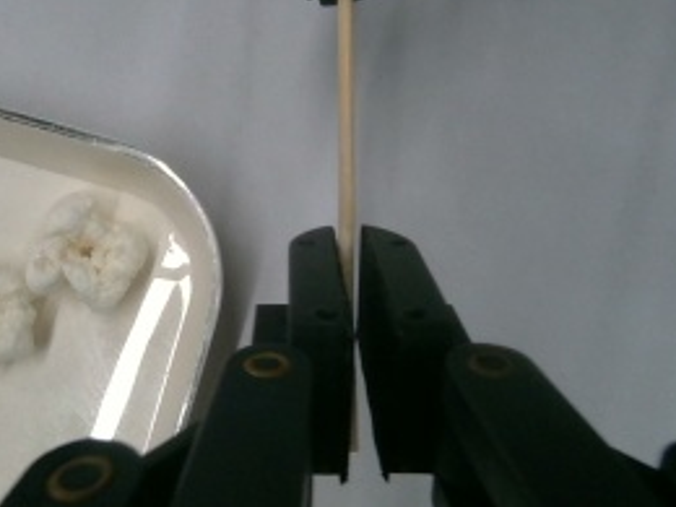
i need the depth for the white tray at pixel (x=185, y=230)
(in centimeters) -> Estimated at 12.9 cm.
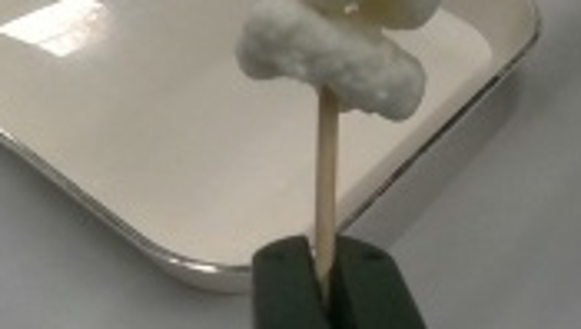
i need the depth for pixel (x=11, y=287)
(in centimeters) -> Estimated at 15.7 cm.
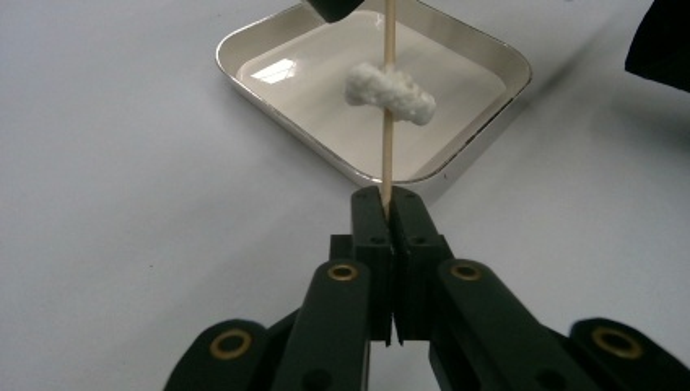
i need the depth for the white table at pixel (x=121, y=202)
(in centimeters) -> Estimated at 16.1 cm.
